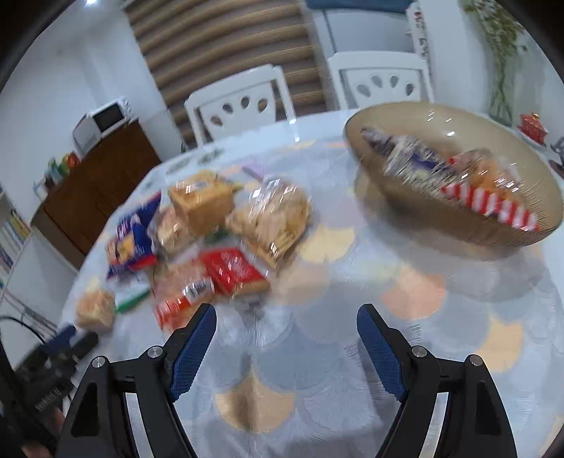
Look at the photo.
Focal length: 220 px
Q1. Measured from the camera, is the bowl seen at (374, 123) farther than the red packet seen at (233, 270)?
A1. Yep

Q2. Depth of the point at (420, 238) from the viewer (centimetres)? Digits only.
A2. 16.8

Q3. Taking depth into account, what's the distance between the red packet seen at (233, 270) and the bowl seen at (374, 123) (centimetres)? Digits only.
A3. 23.9

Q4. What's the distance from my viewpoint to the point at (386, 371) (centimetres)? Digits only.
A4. 7.2

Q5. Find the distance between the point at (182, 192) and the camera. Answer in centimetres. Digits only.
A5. 21.1

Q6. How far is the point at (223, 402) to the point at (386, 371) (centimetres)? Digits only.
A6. 11.9

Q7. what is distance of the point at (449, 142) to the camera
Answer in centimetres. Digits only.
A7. 22.0

